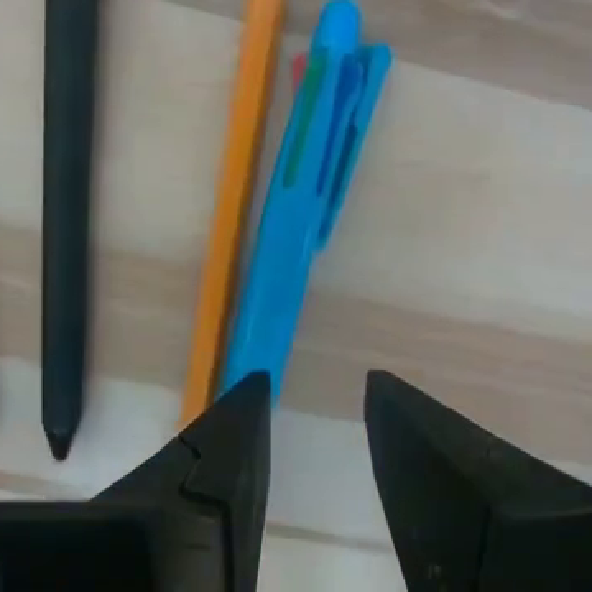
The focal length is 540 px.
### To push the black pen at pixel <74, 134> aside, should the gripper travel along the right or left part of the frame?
Left.

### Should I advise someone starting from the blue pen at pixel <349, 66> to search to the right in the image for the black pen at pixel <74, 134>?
No.

